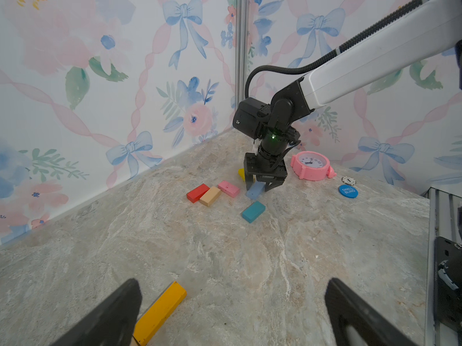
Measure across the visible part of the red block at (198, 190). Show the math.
Real span: about 6.2 cm
Edges: (189, 200), (205, 184)
Span in pixels = sqrt((205 - 189)^2 + (200 - 184)^2) = 23 px
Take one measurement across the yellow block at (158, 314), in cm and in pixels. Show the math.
Real span: about 3.3 cm
Edges: (149, 306), (165, 320)
Span in pixels = sqrt((165 - 149)^2 + (320 - 306)^2) = 21 px
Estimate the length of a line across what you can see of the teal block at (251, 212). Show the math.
Real span: about 6.1 cm
Edges: (245, 219), (262, 203)
Span in pixels = sqrt((262 - 245)^2 + (219 - 203)^2) = 23 px
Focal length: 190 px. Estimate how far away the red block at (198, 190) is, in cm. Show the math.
Depth = focal length * real span / span in pixels = 190 * 6.2 / 23 = 51.2 cm
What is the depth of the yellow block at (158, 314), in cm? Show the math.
Depth = focal length * real span / span in pixels = 190 * 3.3 / 21 = 29.9 cm
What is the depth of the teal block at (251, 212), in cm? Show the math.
Depth = focal length * real span / span in pixels = 190 * 6.1 / 23 = 50.4 cm
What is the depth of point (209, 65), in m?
0.71
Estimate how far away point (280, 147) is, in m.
0.41
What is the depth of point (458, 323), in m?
0.32
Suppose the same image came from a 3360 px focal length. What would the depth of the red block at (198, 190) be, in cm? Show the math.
Depth = focal length * real span / span in pixels = 3360 * 6.2 / 23 = 905.7 cm
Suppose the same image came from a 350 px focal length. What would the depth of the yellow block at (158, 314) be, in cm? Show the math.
Depth = focal length * real span / span in pixels = 350 * 3.3 / 21 = 55.0 cm
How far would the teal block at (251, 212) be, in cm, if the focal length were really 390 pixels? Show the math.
Depth = focal length * real span / span in pixels = 390 * 6.1 / 23 = 103.4 cm
